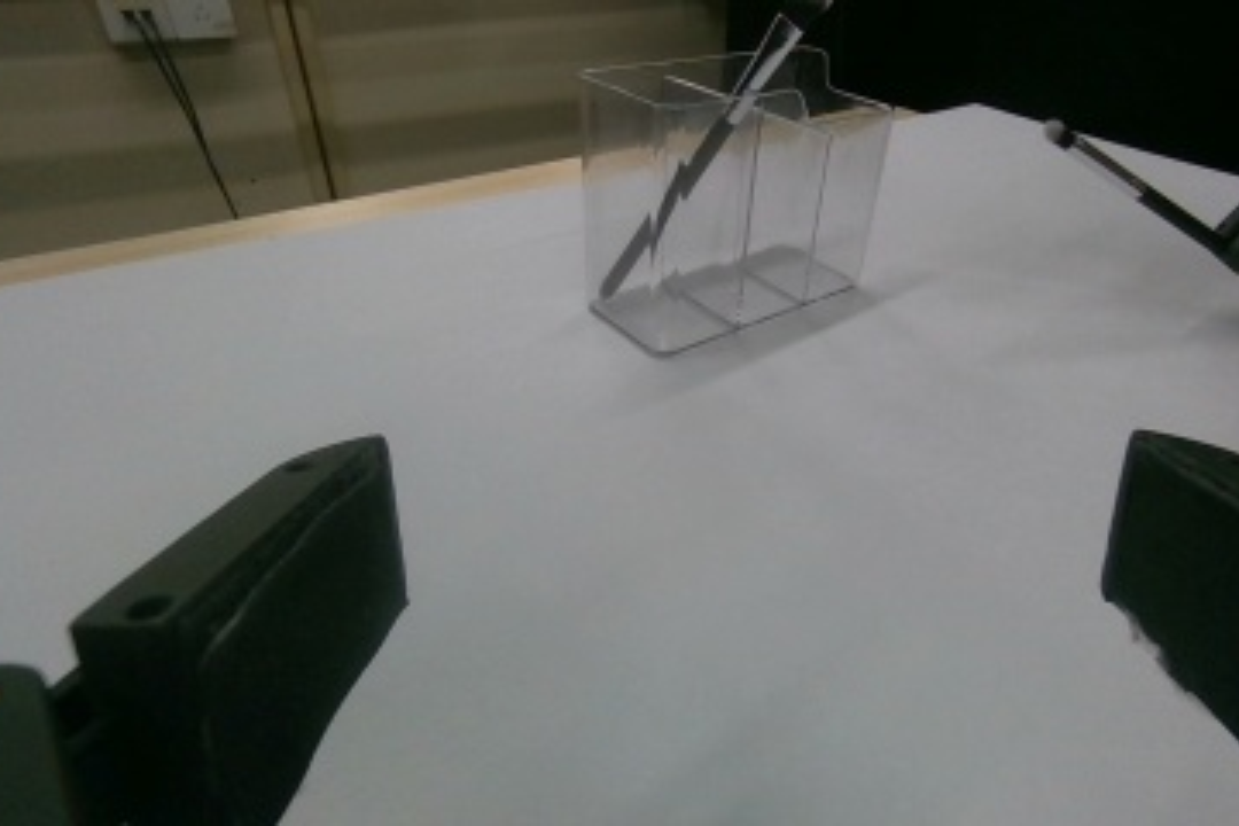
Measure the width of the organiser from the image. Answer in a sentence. Measured across, the organiser comes to 13cm.
